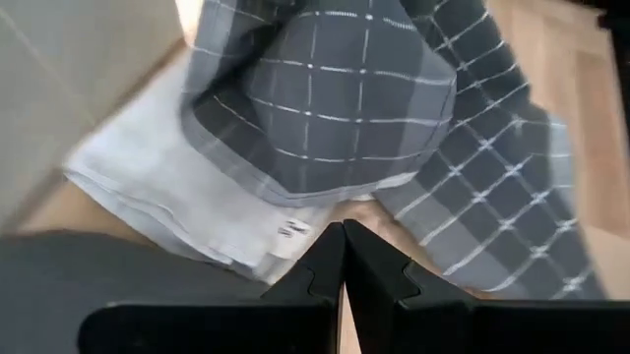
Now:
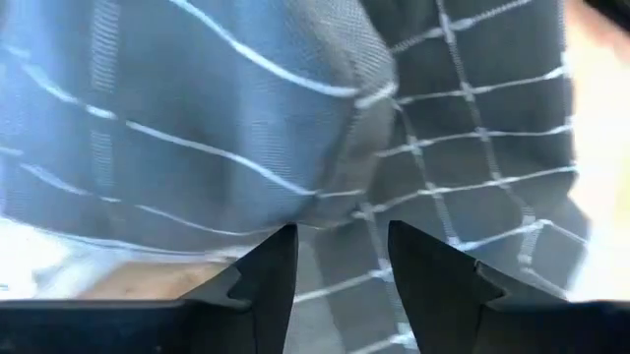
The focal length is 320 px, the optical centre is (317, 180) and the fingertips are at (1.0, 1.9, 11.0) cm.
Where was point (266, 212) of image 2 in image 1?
[417, 141]
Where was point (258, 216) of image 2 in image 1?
[414, 143]
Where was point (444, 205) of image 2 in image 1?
[470, 127]
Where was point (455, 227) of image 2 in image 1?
[480, 134]
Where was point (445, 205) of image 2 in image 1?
[470, 126]
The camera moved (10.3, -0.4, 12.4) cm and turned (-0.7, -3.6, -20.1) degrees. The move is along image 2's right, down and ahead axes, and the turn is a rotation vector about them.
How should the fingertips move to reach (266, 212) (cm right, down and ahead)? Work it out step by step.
Same point in image 1: (417, 141)
Lens distortion: small
With the camera's turn undone = (417, 141) rotated by (0.7, 3.6, 20.1) degrees = (448, 177)
Shift in x = 448 - 266 = 182 px
Pixels from centre = 448 - 317 = 131 px
Depth = (focal length · move right - pixels from centre · move ahead) / shift = (320 · 10.3 - 131 · 12.4) / 182 = (3296 - 1624.4) / 182 = 1671.6 / 182 = 9.2 cm
Right of the camera = (x - centre x) · depth / focal length = (266 - 317) · 9.2 / 320 = -1.5 cm
Down from the camera = (y - centre y) · depth / focal length = (212 - 180) · 9.2 / 320 = 0.9 cm
From the fingertips = (right, down, depth) - fingertips = (-1.5, 0.9, 9.2) - (1.0, 1.9, 11.0) = (-2.5, -1.0, -1.8) cm
Would the fingertips close on that exact spot? maybe
